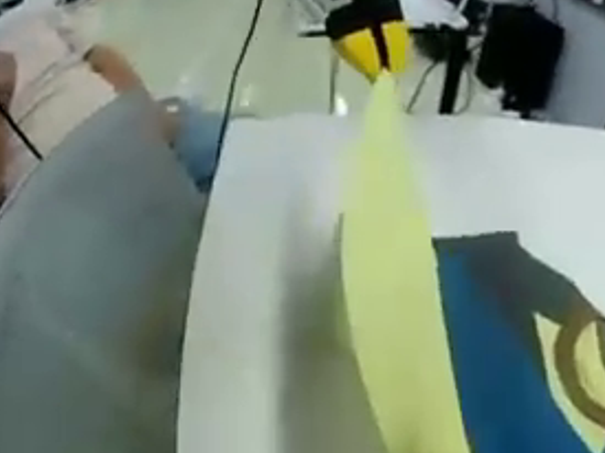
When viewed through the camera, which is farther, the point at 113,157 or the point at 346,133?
the point at 346,133

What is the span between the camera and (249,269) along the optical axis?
445 mm

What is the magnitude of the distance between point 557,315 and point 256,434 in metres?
0.282

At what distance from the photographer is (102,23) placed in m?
4.565

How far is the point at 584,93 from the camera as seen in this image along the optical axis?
2036mm

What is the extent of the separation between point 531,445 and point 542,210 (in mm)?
312

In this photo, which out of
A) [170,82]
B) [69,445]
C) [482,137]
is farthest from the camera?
[170,82]

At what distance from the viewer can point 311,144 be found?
2.032ft

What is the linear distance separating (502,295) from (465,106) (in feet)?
7.852

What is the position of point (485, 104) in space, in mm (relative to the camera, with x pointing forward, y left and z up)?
(2574, -1035, 759)

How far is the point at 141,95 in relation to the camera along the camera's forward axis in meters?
0.475

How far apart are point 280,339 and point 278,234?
0.132 meters

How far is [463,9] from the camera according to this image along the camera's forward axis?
2.157ft

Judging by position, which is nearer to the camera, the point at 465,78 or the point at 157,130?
the point at 157,130

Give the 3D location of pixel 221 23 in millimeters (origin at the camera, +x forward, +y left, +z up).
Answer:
(4110, 887, 1908)

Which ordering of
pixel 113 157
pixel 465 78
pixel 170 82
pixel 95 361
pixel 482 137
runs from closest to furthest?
pixel 95 361 → pixel 113 157 → pixel 482 137 → pixel 465 78 → pixel 170 82

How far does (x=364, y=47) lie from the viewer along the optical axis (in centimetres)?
31.8

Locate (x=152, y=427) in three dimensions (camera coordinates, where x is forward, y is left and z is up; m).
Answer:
(0.330, 0.126, -0.146)

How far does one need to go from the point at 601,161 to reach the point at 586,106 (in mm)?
1818

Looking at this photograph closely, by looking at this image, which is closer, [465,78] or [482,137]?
[482,137]

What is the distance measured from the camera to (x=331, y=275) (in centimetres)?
43.0

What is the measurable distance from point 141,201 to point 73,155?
8.9 cm

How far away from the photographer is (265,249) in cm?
46.4
